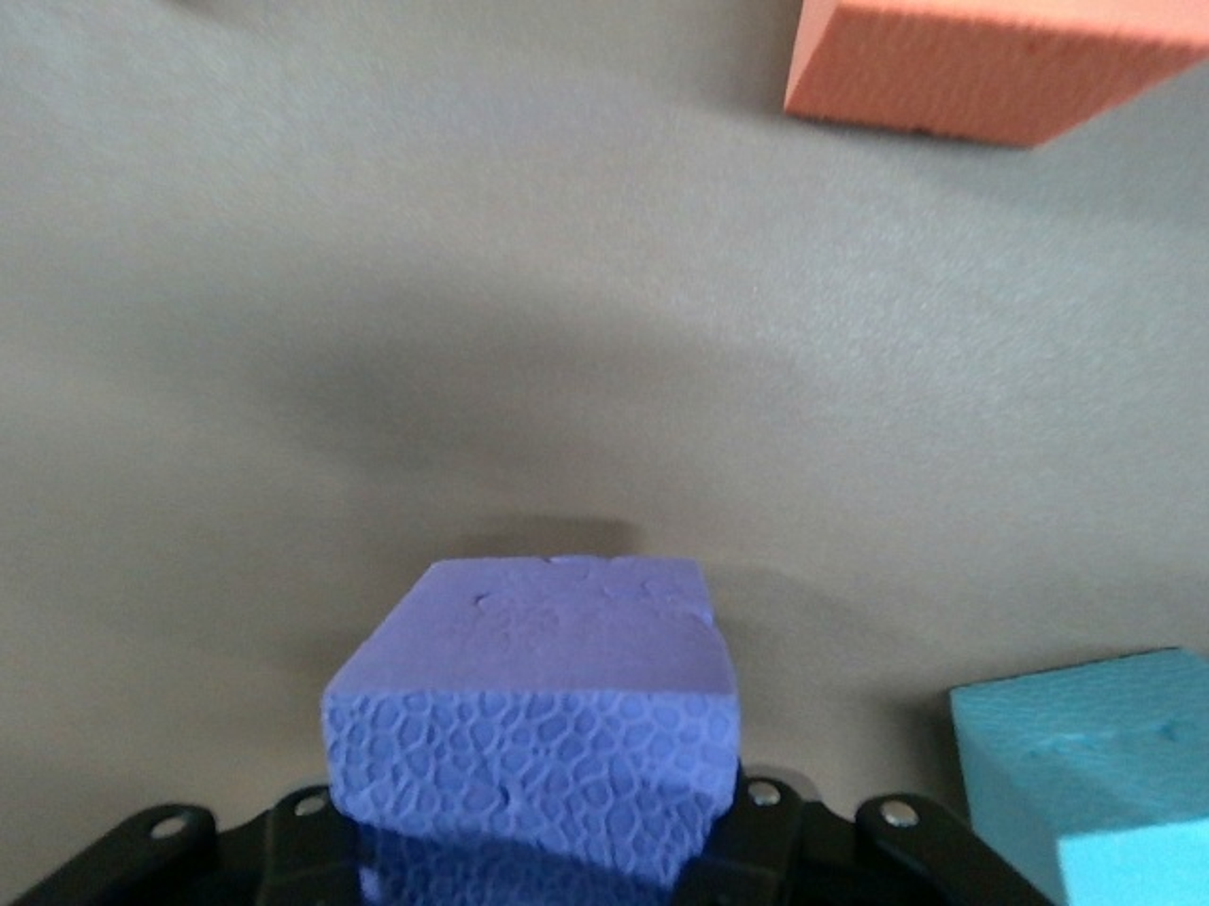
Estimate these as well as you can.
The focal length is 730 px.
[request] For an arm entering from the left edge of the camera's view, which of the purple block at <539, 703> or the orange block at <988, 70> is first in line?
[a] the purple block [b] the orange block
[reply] [a] the purple block
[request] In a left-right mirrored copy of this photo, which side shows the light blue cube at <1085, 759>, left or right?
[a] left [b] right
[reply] [a] left
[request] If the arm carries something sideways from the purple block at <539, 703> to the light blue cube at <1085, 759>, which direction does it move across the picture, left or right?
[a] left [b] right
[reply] [b] right
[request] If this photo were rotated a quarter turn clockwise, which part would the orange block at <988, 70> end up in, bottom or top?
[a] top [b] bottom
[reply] [b] bottom
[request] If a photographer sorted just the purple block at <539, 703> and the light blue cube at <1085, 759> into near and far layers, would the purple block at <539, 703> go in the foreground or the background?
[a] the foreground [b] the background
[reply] [a] the foreground
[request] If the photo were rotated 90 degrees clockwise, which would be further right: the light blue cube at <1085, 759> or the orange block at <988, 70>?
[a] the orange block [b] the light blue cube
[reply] [a] the orange block
